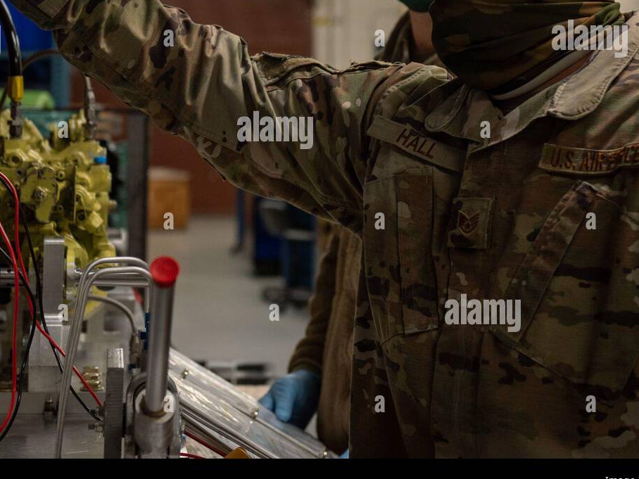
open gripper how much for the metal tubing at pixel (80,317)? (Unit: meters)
0.01 m

